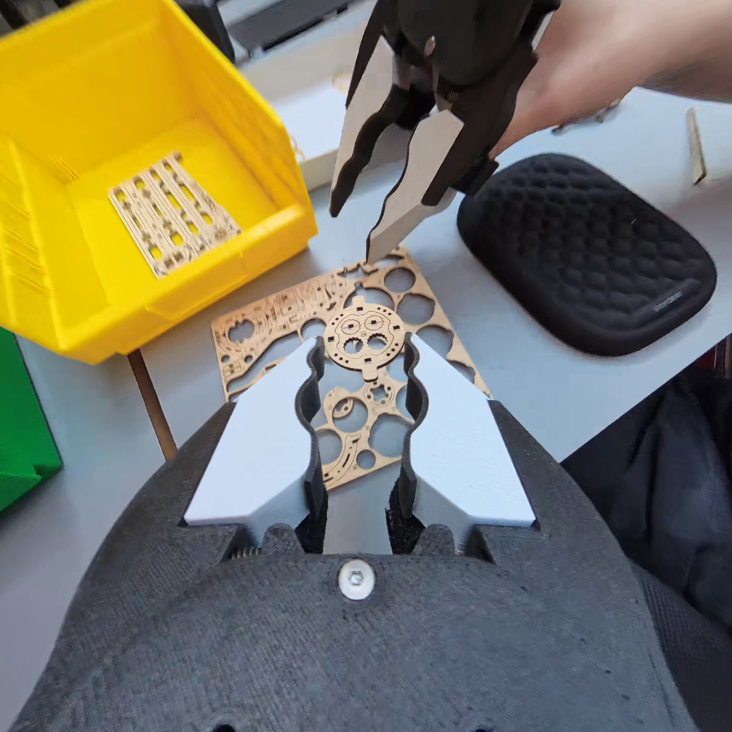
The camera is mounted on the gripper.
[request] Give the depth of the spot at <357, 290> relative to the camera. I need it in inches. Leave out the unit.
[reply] 10.3
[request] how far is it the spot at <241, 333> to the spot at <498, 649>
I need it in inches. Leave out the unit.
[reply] 10.2
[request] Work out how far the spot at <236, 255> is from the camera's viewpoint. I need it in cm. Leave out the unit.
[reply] 22.7
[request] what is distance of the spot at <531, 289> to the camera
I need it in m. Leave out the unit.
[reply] 0.227
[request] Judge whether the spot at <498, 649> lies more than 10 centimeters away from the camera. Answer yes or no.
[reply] no
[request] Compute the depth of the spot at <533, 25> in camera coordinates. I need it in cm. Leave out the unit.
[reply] 13.0
